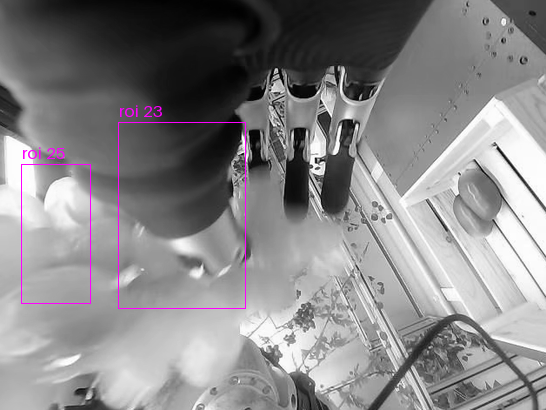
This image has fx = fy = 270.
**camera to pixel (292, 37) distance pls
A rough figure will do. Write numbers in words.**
Eight centimetres

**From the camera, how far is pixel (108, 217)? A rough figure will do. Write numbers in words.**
Twelve centimetres

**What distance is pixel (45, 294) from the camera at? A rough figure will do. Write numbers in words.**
Ten centimetres

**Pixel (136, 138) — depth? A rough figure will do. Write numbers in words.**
Six centimetres

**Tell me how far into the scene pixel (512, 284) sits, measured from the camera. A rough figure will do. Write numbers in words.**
Fifty-seven centimetres

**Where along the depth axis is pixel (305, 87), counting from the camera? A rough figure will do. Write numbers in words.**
Thirteen centimetres

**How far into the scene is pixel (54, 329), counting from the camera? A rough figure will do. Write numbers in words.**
Ten centimetres

